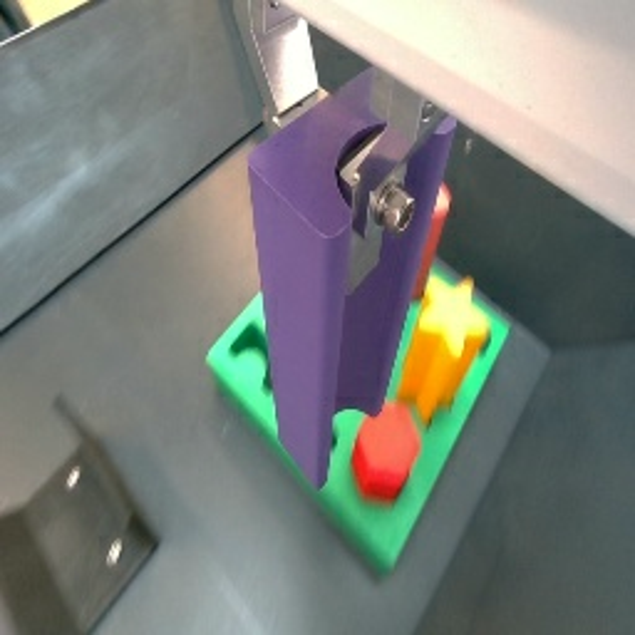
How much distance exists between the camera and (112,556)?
35.1cm

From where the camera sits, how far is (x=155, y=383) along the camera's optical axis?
0.440 meters

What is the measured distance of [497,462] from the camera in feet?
1.315

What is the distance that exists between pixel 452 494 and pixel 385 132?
342 millimetres

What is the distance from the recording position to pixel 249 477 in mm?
395

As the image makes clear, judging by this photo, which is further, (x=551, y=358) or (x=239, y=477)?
(x=551, y=358)

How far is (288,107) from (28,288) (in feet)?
1.578

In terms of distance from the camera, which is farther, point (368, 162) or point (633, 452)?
point (633, 452)

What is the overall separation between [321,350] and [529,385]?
0.387 m

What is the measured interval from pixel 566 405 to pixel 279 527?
0.303 metres

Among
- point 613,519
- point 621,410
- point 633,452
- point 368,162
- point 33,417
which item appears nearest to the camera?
point 368,162

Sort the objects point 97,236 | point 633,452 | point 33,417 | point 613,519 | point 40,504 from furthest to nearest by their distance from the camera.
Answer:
point 97,236 > point 33,417 > point 40,504 > point 633,452 > point 613,519

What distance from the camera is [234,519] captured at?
0.378 metres

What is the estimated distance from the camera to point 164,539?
0.369 meters

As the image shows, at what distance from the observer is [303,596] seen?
0.350 meters

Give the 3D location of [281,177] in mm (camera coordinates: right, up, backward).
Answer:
(-9, 33, -120)

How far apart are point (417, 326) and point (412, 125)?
20.0cm

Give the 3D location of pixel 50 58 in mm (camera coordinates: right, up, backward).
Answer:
(-329, 247, -486)

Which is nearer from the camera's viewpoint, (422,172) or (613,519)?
(422,172)

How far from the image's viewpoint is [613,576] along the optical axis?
26.8 cm

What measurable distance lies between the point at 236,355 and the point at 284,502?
0.125 m

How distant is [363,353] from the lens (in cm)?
21.6

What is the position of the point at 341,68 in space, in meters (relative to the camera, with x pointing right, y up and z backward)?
(0.041, 0.246, -0.506)
